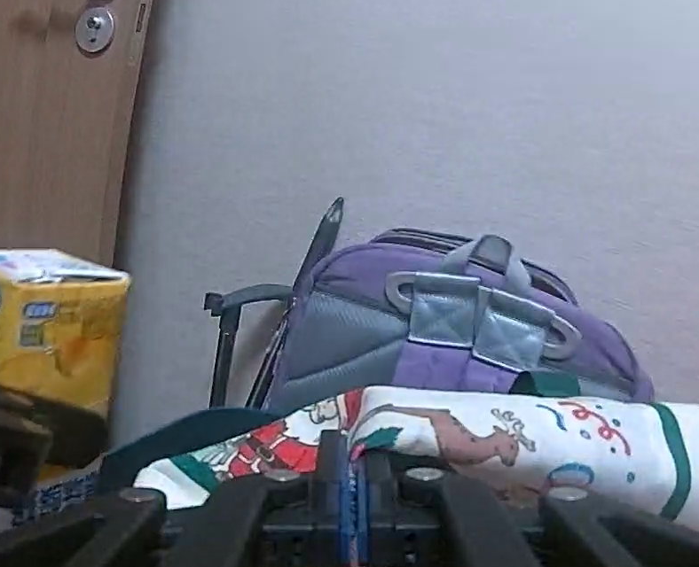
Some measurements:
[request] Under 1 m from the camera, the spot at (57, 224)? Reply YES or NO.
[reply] YES.
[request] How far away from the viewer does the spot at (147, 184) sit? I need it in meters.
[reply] Close to 0.816 m.
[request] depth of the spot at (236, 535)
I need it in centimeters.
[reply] About 8.0 cm from the camera.
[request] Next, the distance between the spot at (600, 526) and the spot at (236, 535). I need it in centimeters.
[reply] Around 4.8 cm.
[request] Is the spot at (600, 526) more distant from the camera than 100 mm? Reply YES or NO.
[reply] NO.
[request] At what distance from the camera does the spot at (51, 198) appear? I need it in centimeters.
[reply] 74.3 cm, roughly.
